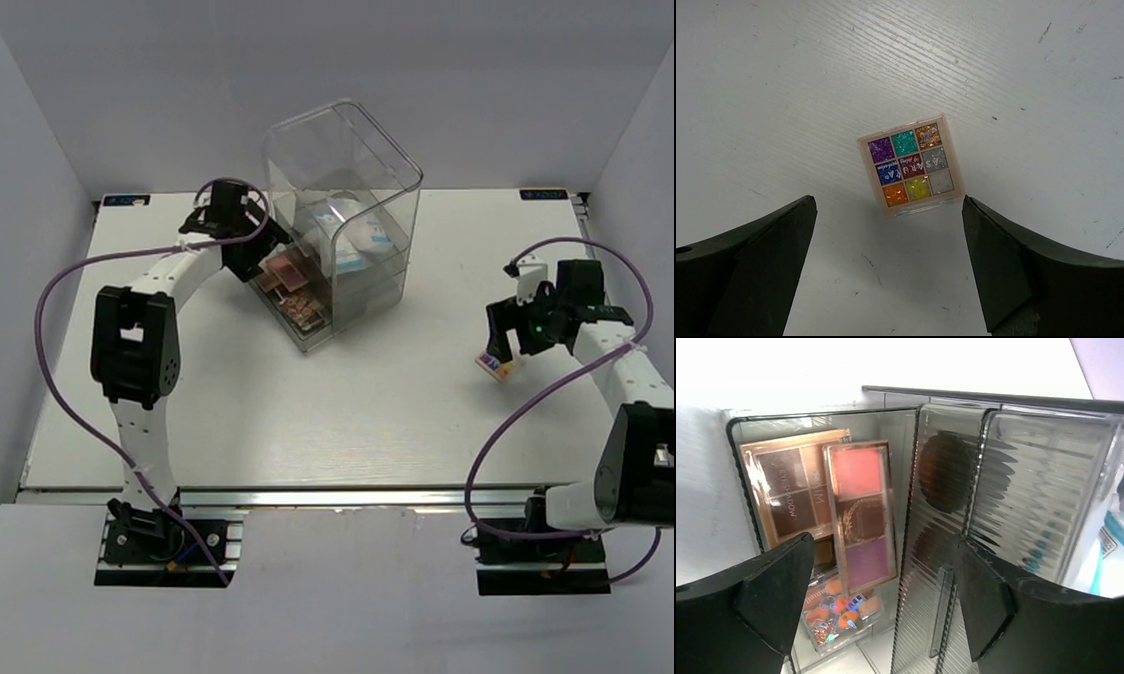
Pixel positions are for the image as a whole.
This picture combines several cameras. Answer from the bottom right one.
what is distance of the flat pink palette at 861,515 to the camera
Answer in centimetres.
About 19.1 cm.

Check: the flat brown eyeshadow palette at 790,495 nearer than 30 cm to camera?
yes

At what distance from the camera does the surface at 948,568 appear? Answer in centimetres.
It's roughly 16.3 cm from the lens.

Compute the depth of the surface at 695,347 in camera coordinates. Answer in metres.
Roughly 0.142 m from the viewpoint.

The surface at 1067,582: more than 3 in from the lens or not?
yes

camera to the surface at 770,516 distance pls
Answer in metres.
I'd say 0.170 m.

